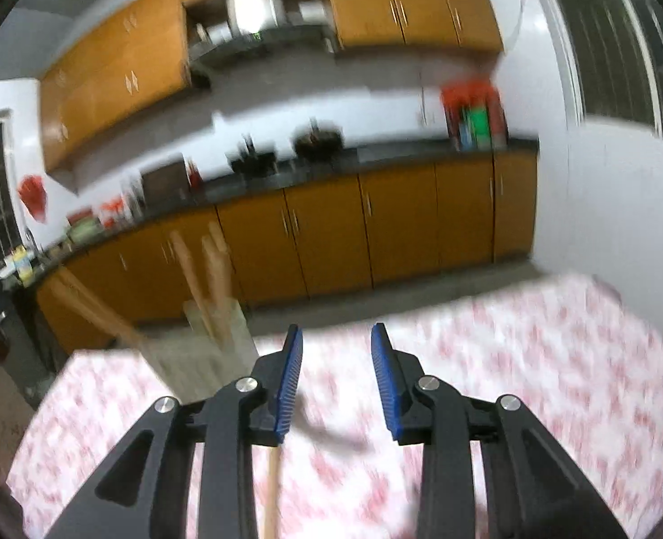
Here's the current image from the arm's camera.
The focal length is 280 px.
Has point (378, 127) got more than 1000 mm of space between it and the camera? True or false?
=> True.
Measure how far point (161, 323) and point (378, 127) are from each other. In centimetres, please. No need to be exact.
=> 206
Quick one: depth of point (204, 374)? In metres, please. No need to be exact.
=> 0.27
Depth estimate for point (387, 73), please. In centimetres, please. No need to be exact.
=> 155
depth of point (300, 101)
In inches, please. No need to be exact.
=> 64
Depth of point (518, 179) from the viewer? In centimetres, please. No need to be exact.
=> 134
